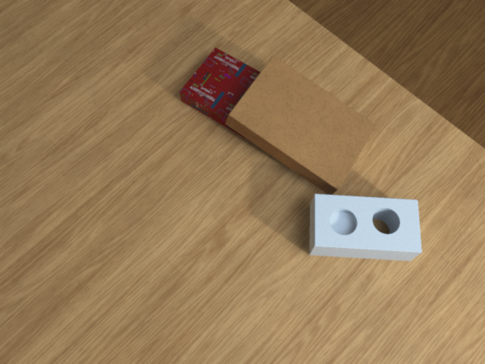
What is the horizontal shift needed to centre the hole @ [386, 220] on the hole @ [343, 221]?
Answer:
5 centimeters.
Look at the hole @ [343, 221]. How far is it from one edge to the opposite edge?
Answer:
3 centimeters.
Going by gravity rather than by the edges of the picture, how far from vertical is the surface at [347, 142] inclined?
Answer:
79 deg.
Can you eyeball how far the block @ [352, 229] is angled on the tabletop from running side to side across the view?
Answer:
3 deg.
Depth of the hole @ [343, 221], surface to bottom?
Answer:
1 centimeter.
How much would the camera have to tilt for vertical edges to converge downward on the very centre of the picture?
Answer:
22 deg.
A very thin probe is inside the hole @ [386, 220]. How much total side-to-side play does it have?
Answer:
3 centimeters.
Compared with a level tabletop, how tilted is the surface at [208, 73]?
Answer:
0 deg.
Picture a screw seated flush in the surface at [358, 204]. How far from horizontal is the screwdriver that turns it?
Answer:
90 deg.
